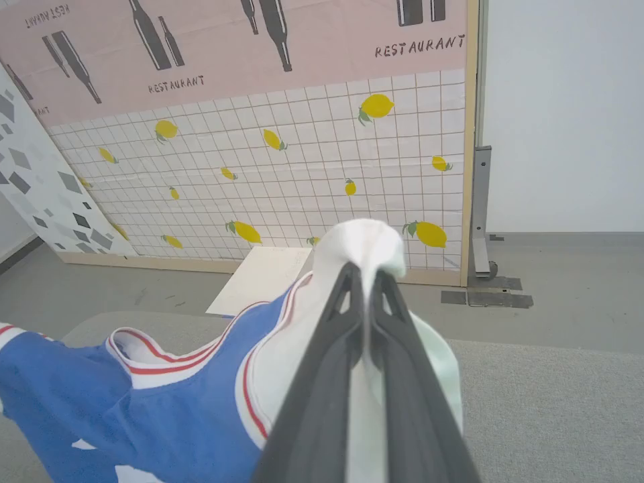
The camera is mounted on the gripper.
Tell me the distance between the surface at 50,71 and the surface at 196,207. Measure in cm. 52.2 cm
Checking: how far is the surface at 455,73 from my camera right now? Measure in cm. 62.6 cm
Along the viewing direction, how far away is the surface at 196,207? Measure in cm. 111.7 cm
the surface at 355,177 further from lens than the surface at 245,219 no
Which is closer to where the photo was taken from, the surface at 147,276 or the surface at 402,111? the surface at 402,111
What's the distance between the surface at 355,177 and the surface at 245,219? Measure in cm. 41.0 cm
So how far away from us is the surface at 50,71 in this picture? Measure in cm. 94.7 cm
